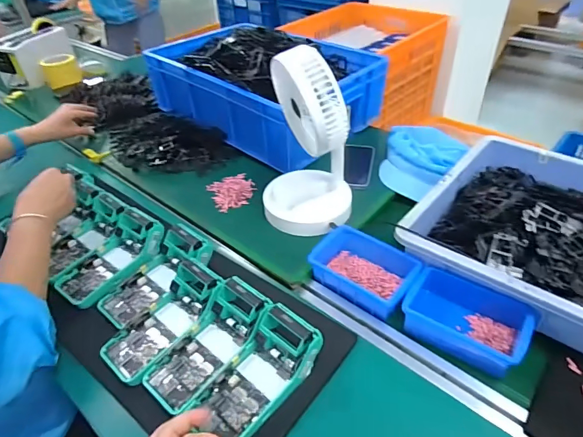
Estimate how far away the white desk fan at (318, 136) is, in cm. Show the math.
Endpoints: (306, 44), (306, 236)
Physical span ≈ 31.6 cm
Apparent span = 236 − 44 = 192 px
Focal length ≈ 400 px
Depth = focal length × physical span ÷ apparent span = 400 × 31.6 ÷ 192 = 65.8 cm
